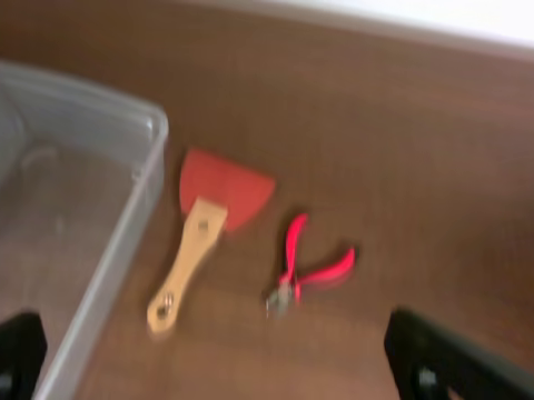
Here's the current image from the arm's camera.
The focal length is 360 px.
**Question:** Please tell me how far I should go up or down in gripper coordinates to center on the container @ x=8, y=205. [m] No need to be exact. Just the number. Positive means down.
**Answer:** 0.09

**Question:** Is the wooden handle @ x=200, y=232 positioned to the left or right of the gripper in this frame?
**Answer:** left

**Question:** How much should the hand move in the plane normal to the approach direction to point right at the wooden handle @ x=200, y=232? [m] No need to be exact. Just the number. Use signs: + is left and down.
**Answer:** 0.02, 0.11

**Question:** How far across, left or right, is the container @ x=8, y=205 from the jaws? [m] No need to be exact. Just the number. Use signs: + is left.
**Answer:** 0.22

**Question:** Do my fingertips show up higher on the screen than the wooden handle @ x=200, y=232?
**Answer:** no

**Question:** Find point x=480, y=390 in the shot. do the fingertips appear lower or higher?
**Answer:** higher

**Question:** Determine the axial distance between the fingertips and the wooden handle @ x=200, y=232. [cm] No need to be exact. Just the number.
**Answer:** 23

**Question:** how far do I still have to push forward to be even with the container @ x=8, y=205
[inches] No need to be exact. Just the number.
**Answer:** 10

